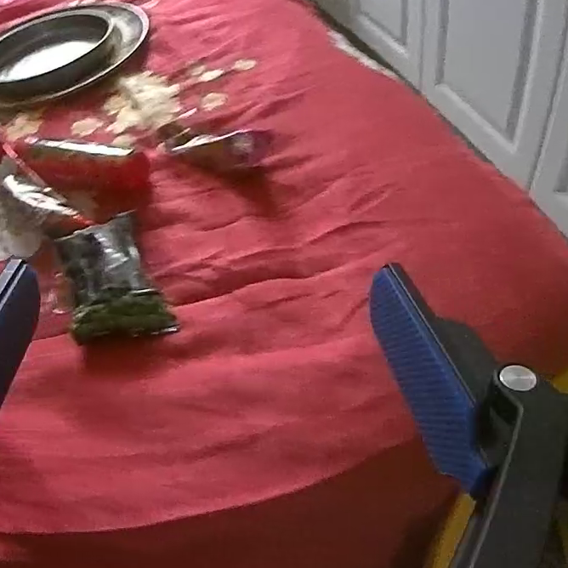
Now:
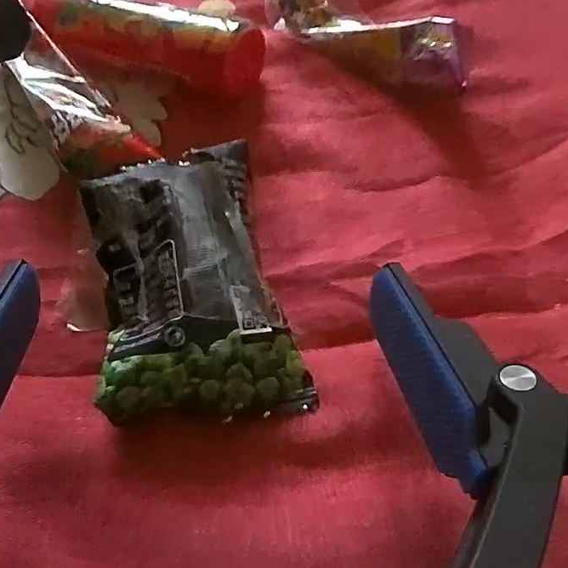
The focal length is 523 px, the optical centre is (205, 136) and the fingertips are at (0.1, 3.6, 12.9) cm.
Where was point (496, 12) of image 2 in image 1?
[292, 117]
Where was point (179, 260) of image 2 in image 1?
[104, 263]
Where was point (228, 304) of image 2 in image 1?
[129, 280]
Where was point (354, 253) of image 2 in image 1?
[197, 259]
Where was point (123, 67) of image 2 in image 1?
[71, 181]
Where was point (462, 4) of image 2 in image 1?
[272, 115]
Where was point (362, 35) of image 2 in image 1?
[205, 146]
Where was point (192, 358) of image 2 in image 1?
[113, 304]
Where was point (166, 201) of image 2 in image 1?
[97, 240]
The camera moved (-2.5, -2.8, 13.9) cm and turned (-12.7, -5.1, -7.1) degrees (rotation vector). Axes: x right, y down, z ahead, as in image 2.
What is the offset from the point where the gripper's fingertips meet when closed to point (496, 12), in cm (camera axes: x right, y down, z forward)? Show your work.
Match in image 1: (292, 117)
Lens distortion: too large to triangulate
Depth ≈ 18.6 cm
Right of the camera ≈ 11.9 cm
Down from the camera ≈ -5.1 cm
From the fingertips = (right, down, depth) − fingertips = (11.9, -5.1, 18.6) − (0.1, 3.6, 12.9) = (11.8, -8.7, 5.7) cm
Between the fingers? no
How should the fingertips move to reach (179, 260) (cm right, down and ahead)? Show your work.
Match in image 1: (104, 263)
Lens distortion: small
With the camera's turn undone = (104, 263) rotated by (12.7, 5.1, 7.1) degrees = (146, 134)
Parallax in y = 134 − 260 = -126 px
Pixels from centre = 134 − 136 = -2 px
Depth = (focal length × move down − pixels from centre × move ahead) / parallax = (523 × (-2.8) − (-2) × 13.9) / (-126) = (-1464.4 − (-27.8)) / (-126) = -1436.6 / (-126) = 11.4 cm
Right of the camera = (x − centre x) × depth / focal length = (179 − 205) × 11.4 / 523 = -0.6 cm
Down from the camera = (y − centre y) × depth / focal length = (260 − 136) × 11.4 / 523 = 2.7 cm
From the fingertips = (right, down, depth) − fingertips = (-0.6, 2.7, 11.4) − (0.1, 3.6, 12.9) = (-0.7, -0.9, -1.5) cm
Between the fingers? maybe
